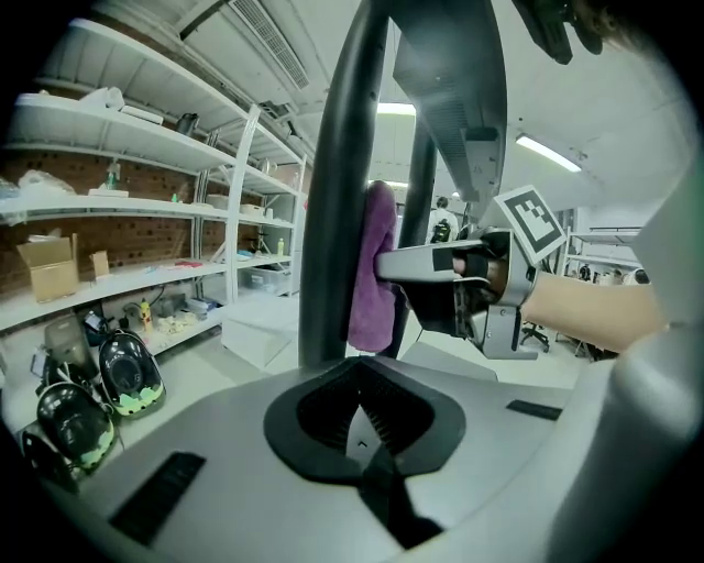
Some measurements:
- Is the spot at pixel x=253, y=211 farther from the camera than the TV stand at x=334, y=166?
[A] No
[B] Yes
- [B]
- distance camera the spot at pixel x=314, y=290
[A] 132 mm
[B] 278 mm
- [A]
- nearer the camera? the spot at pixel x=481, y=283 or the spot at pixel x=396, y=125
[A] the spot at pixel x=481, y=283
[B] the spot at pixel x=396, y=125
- [A]
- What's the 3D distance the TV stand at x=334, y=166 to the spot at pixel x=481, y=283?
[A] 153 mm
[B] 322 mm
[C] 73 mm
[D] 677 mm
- [A]
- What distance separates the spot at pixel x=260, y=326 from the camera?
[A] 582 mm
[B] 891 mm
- [B]
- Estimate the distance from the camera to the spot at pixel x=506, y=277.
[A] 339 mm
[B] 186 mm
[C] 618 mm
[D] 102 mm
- [D]
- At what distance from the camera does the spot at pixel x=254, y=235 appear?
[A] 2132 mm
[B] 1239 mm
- [A]
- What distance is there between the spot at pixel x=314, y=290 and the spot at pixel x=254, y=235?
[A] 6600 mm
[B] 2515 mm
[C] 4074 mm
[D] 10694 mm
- [B]
